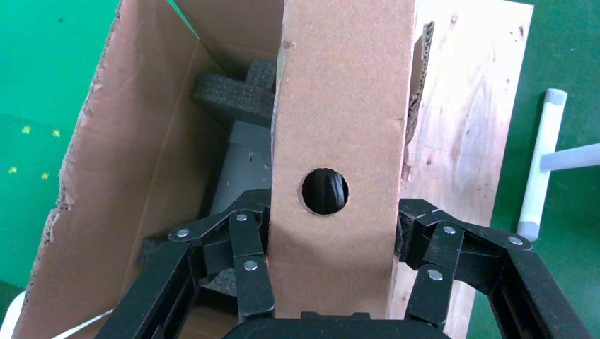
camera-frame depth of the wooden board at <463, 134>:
93.7 cm.
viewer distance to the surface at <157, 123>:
40.8 cm.
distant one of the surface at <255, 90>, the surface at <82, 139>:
The surface at <255, 90>.
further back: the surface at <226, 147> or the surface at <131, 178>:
The surface at <226, 147>.
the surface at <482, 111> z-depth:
93.4 cm.
